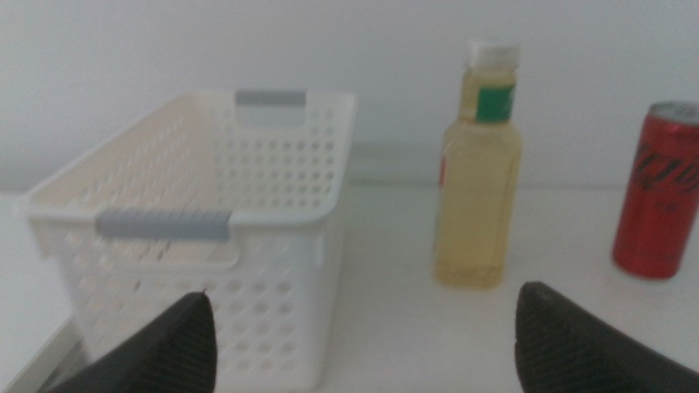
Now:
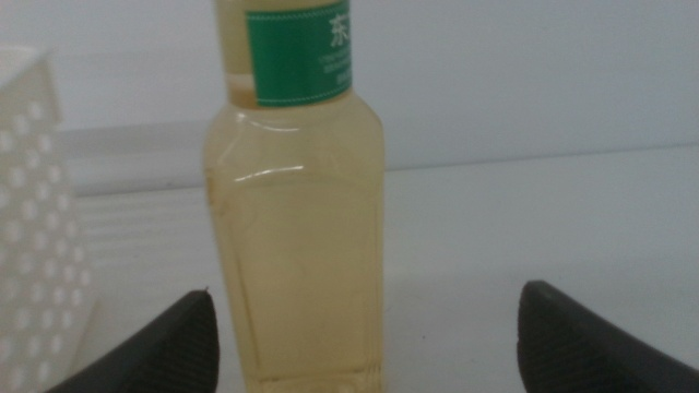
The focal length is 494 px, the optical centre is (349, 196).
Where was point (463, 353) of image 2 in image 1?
[537, 267]
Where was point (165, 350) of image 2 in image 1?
on the gripper
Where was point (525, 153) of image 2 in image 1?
[587, 177]
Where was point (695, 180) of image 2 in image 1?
out of view
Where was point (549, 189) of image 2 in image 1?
[601, 199]
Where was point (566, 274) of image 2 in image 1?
[603, 240]
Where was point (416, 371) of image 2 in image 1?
[510, 272]
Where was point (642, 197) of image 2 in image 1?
hidden
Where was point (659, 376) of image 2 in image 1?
on the gripper
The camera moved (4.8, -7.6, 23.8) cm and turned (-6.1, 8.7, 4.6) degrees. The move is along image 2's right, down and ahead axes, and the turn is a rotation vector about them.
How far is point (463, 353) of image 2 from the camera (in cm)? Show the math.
Match in image 1: (537, 267)
Lens distortion: small
Corrected for the turn = (537, 267) rotated by (6.1, -8.7, -4.6) degrees = (457, 200)
Disparity in y = 200 − 353 = -153 px
Pixels from centre = 200 − 196 = 4 px
Depth = (focal length × move down − pixels from centre × move ahead) / disparity = (494 × (-7.6) − 4 × 23.8) / (-153) = (-3754.4 − 95.2) / (-153) = -3849.6 / (-153) = 25.2 cm
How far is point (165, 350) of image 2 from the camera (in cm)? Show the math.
Match in image 1: it moves with the camera, so can't triangulate
Depth by eye ≈ 9.2 cm
